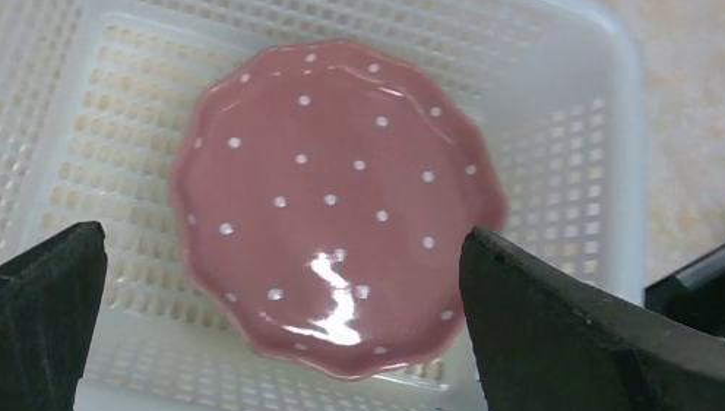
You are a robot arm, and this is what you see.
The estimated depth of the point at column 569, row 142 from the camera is 15.0 in.
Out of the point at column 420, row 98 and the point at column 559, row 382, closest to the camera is the point at column 559, row 382.
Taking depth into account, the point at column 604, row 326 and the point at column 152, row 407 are 8.2 in apart.
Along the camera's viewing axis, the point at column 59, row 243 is 4.7 in out.
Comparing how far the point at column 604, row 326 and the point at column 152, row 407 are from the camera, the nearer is the point at column 604, row 326.
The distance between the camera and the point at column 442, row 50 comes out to 15.6 in.
